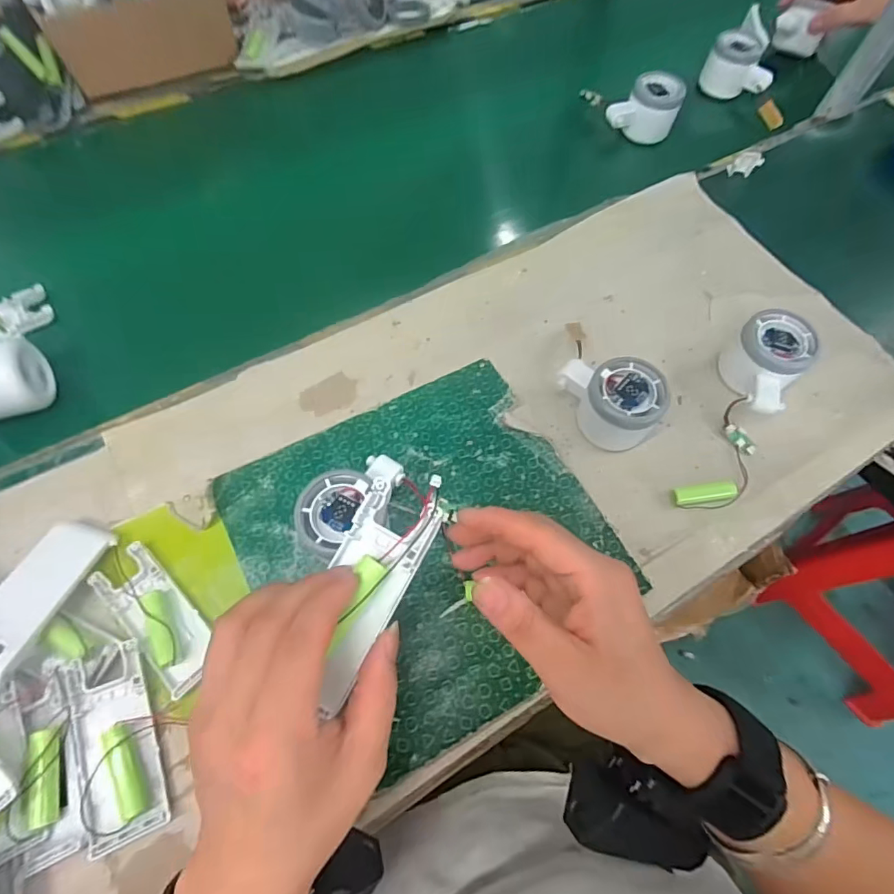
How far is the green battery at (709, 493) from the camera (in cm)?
37.6
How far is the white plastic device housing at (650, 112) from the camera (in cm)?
57.9
